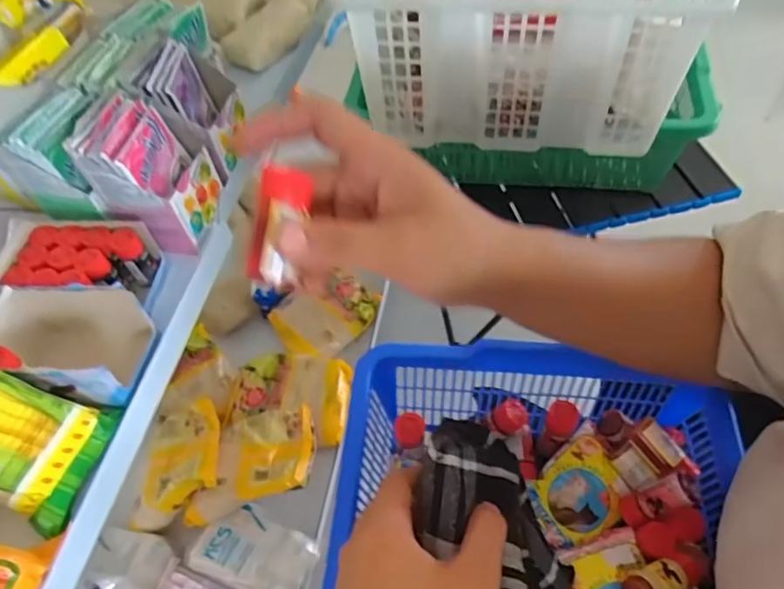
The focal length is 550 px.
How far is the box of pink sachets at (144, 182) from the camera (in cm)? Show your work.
Edge pixels: (78, 120), (216, 215)
True span: about 15.4 cm
Apparent span = sqrt((216 - 78)^2 + (215 - 120)^2) = 168 px
Distance from the camera = focal length * true span / apparent span = 550 * 15.4 / 168 = 50.4 cm
